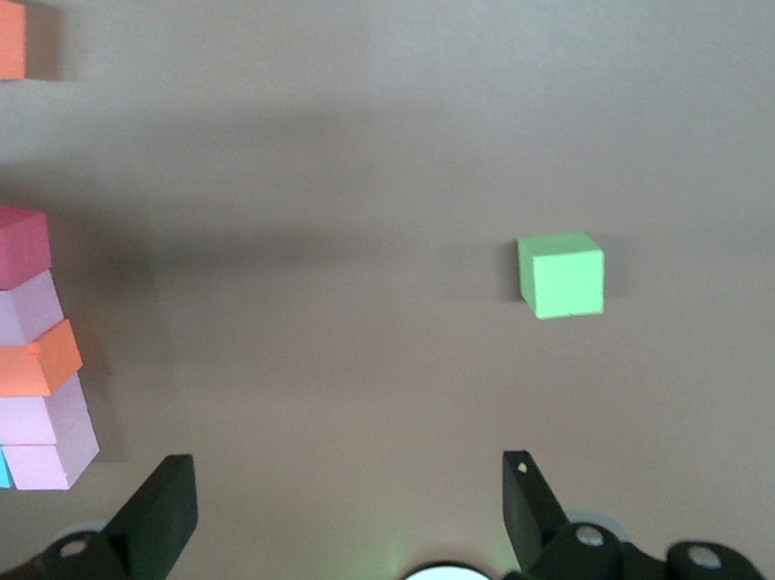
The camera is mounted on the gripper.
Input: What's the green cube near (560,263)'s width? Roughly is fine.
Output: 3 inches
Input: Tell me: the pink matte foam cube near (23,421) or the green cube near (560,263), which is nearer the camera?
Output: The green cube
